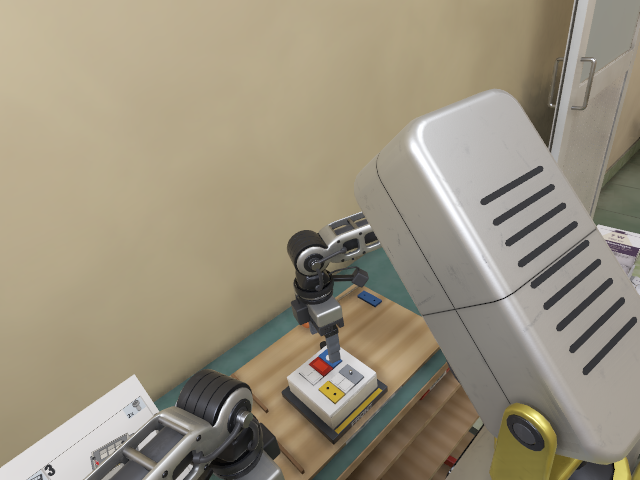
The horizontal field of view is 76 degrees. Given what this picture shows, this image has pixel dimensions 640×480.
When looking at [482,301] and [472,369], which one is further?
[472,369]

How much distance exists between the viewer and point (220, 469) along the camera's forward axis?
16.73 inches

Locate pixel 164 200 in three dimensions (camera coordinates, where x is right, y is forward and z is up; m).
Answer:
(-0.283, 0.742, 0.072)

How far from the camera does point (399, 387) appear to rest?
804 mm

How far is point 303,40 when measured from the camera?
2.729 feet

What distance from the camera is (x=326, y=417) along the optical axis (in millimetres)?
725

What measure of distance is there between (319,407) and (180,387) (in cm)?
34.6

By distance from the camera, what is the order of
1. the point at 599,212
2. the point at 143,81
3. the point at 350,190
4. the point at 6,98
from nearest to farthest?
the point at 6,98 < the point at 143,81 < the point at 350,190 < the point at 599,212

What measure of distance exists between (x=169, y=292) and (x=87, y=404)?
253 millimetres

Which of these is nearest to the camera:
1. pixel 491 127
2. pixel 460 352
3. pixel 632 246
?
pixel 491 127

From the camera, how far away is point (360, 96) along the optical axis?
3.259 ft

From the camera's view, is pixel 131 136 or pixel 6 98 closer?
pixel 6 98

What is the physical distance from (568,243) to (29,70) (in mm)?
670

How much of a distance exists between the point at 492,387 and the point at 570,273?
98 mm

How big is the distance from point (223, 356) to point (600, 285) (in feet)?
2.695

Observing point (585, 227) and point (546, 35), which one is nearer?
point (585, 227)

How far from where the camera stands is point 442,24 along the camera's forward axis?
111.6cm

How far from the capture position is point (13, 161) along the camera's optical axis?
57.4cm

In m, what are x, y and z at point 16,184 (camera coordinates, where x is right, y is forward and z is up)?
(-0.436, 0.585, 0.080)

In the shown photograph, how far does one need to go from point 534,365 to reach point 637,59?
3.098 m

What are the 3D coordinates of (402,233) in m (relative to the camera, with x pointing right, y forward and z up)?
(0.063, 0.310, 0.005)

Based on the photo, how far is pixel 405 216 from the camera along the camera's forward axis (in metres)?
0.299

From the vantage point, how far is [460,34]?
1.186 metres
